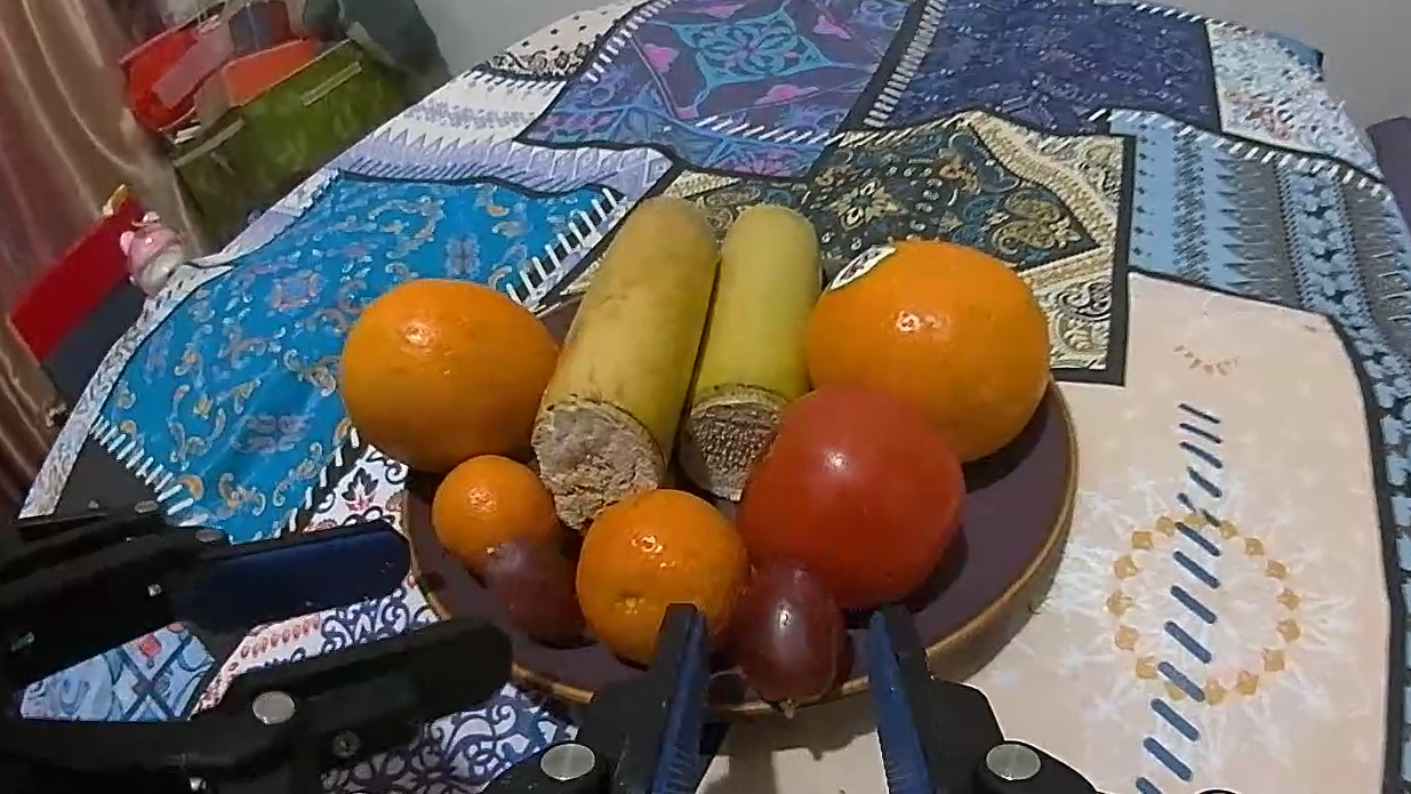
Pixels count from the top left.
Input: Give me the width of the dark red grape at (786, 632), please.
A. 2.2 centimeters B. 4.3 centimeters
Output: A
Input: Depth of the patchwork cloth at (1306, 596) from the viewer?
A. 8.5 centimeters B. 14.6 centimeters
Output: B
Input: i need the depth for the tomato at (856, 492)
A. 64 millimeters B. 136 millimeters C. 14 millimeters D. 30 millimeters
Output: B
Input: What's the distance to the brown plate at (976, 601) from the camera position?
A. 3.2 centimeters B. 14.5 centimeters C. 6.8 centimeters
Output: B
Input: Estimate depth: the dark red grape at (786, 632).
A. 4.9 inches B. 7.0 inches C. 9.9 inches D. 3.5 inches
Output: A
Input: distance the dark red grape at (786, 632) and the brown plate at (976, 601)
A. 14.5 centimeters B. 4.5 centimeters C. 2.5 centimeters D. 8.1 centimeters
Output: B
